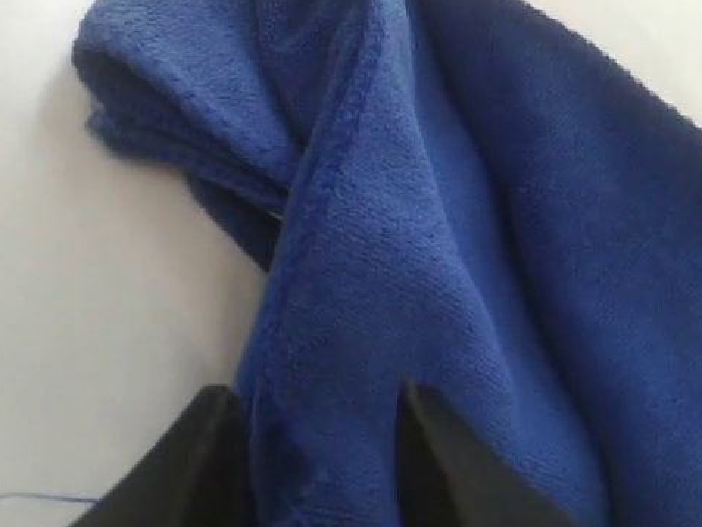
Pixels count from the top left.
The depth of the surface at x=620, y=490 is 174 mm.
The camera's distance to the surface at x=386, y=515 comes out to 148 mm.
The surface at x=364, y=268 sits 144 mm from the camera.
